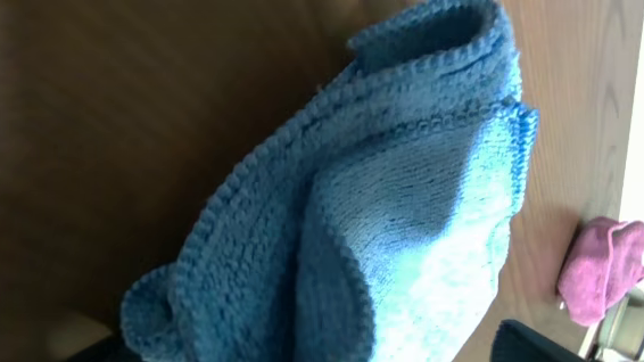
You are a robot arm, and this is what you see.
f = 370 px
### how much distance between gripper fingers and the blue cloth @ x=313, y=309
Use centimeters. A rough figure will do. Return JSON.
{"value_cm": 2}

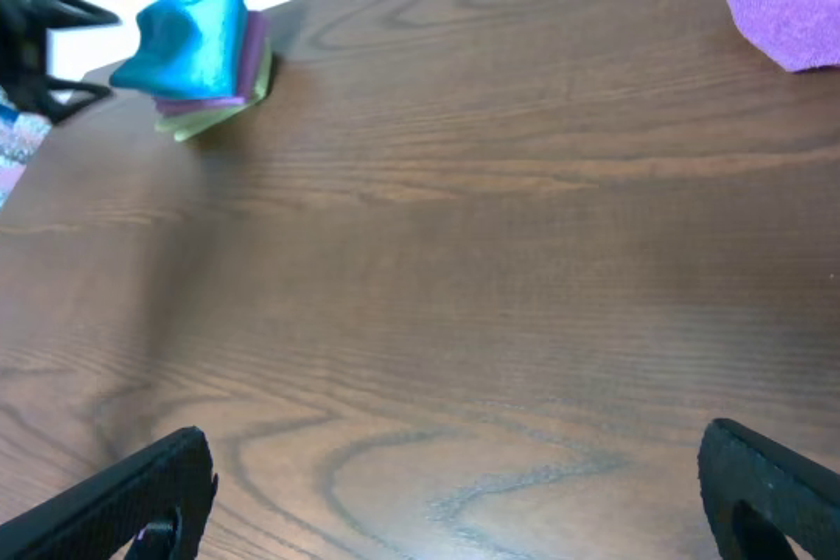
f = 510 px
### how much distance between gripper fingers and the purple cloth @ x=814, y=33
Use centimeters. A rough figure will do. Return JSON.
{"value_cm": 36}

